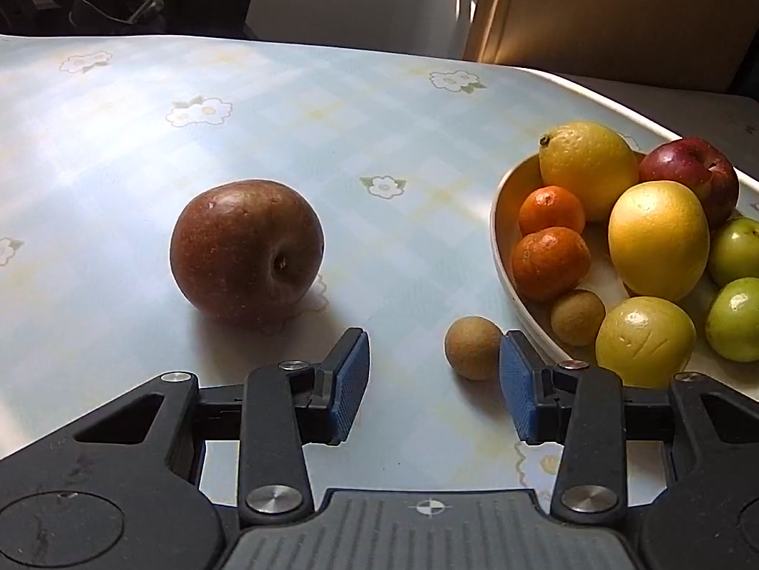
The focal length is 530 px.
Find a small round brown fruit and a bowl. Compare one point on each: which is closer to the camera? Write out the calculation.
Small round brown fruit: at (473, 347), depth ≈ 21.7 cm
Bowl: at (502, 260), depth ≈ 25.0 cm
Depths: 21.7 < 25.0
Closer to the camera: small round brown fruit
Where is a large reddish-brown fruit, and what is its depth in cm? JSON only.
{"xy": [247, 253], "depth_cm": 19.3}
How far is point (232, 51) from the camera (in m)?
0.391
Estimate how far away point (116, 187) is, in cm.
26.2
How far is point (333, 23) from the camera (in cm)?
100.3
